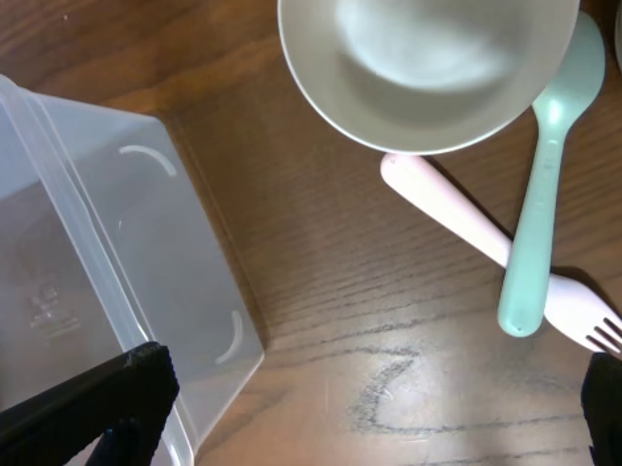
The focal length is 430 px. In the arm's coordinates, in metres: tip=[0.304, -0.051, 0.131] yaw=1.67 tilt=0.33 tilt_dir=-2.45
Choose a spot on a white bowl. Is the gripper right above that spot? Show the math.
White bowl: at (421, 65)
Spot straight below the gripper: (423, 250)
Gap right in the image ≈ -0.003 m
Gap up in the image ≈ 0.096 m
Image right, in the arm's axes = (cos(yaw), sin(yaw)) = (cos(1.67), sin(1.67)) = (-0.099, 0.995)
Image up, in the arm's axes = (-sin(yaw), cos(yaw)) = (-0.995, -0.099)
Move = gap right × image right + gap up × image up = -0.003 × (-0.099, 0.995) + 0.096 × (-0.995, -0.099) = (-0.095, -0.012) m
Goal = tip + move = (0.304, -0.051) + (-0.095, -0.012) = (0.209, -0.063) m
Length of the move = √((-0.095)² + (-0.012)²) = 0.096 m
Lined up (within 0.02 m)? 0.096 ≥ 0.02, so no
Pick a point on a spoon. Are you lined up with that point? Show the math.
Spoon: at (568, 95)
Spot straight below the gripper: (423, 250)
Gap right in the image ≈ 0.067 m
Gap up in the image ≈ 0.078 m
Image right, in the arm's axes = (cos(yaw), sin(yaw)) = (cos(1.67), sin(1.67)) = (-0.099, 0.995)
Image up, in the arm's axes = (-sin(yaw), cos(yaw)) = (-0.995, -0.099)
Move = gap right × image right + gap up × image up = 0.067 × (-0.099, 0.995) + 0.078 × (-0.995, -0.099) = (-0.084, 0.059) m
Goal = tip + move = (0.304, -0.051) + (-0.084, 0.059) = (0.220, 0.008) m
Length of the move = √((-0.084)² + 0.059²) = 0.103 m
Lined up (within 0.02 m)? 0.103 ≥ 0.02, so no
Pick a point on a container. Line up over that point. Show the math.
Container: at (93, 275)
Spot straight below the gripper: (423, 250)
Gap right in the image ≈ -0.108 m
Gap up in the image ≈ 0.008 m, ignoring height (the point only appears below the landing spot because of the viewpoint)
Image right, in the arm's axes = (cos(yaw), sin(yaw)) = (cos(1.67), sin(1.67)) = (-0.099, 0.995)
Image up, in the arm's axes = (-sin(yaw), cos(yaw)) = (-0.995, -0.099)
Move = gap right × image right + gap up × image up = -0.108 × (-0.099, 0.995) + 0.008 × (-0.995, -0.099) = (0.003, -0.108) m
Goal = tip + move = (0.304, -0.051) + (0.003, -0.108) = (0.307, -0.159) m
Length of the move = √(0.003² + (-0.108)²) = 0.108 m
Lined up before the move (within 0.02 m)? 0.108 ≥ 0.02, so no
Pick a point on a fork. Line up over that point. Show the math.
Fork: at (580, 314)
Spot straight below the gripper: (423, 250)
Gap right in the image ≈ 0.081 m
Gap up in the image ≈ -0.029 m
Image right, in the arm's axes = (cos(yaw), sin(yaw)) = (cos(1.67), sin(1.67)) = (-0.099, 0.995)
Image up, in the arm's axes = (-sin(yaw), cos(yaw)) = (-0.995, -0.099)
Move = gap right × image right + gap up × image up = 0.081 × (-0.099, 0.995) + (-0.029) × (-0.995, -0.099) = (0.021, 0.083) m
Goal = tip + move = (0.304, -0.051) + (0.021, 0.083) = (0.325, 0.032) m
Length of the move = √(0.021² + 0.083²) = 0.086 m
Lined up before the move (within 0.02 m)? 0.086 ≥ 0.02, so no
